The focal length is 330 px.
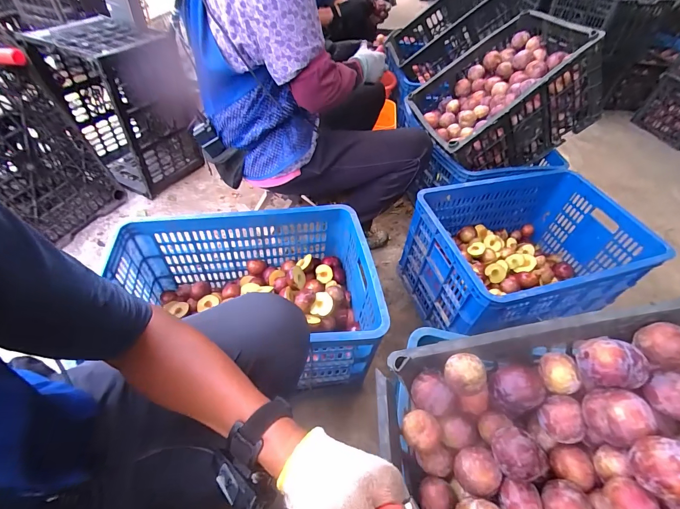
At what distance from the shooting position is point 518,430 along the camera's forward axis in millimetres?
444

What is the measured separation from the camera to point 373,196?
970 millimetres

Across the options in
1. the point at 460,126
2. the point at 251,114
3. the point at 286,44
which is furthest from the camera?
the point at 460,126

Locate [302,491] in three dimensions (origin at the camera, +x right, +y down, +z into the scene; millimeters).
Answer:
(-30, 187, 269)

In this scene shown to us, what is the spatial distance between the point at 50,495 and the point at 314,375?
48.4 cm

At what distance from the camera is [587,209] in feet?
3.219

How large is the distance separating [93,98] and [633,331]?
5.328 ft

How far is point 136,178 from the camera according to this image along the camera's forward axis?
1.284 metres

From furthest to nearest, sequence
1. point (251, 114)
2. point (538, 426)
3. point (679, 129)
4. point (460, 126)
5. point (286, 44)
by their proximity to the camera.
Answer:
1. point (679, 129)
2. point (460, 126)
3. point (251, 114)
4. point (286, 44)
5. point (538, 426)

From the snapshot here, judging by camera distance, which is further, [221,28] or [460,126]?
[460,126]

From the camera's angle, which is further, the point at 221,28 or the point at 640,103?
the point at 640,103

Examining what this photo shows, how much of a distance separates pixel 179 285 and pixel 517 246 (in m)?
0.994

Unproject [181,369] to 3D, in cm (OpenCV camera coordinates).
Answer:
(-16.8, 12.1, 35.6)

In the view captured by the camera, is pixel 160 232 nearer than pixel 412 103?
Yes

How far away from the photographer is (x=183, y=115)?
116.6 cm

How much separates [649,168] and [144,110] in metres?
2.178

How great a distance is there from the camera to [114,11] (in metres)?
1.119

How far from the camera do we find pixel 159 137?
1.168m

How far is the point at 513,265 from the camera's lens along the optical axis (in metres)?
0.940

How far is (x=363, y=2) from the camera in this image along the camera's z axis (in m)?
1.335

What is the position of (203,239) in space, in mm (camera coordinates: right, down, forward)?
(-334, -38, 811)

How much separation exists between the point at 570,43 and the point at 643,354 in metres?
0.991

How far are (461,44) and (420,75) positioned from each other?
0.685 ft
